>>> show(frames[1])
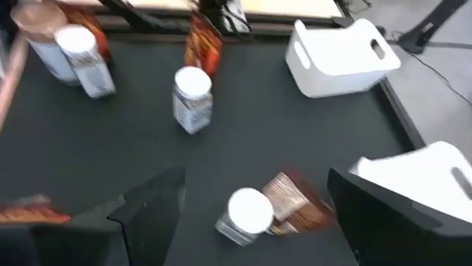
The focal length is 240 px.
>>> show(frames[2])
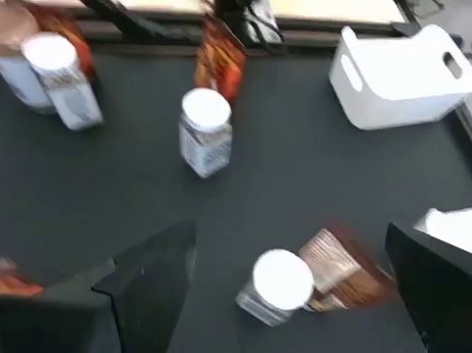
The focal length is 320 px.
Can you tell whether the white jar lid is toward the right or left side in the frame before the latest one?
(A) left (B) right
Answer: A
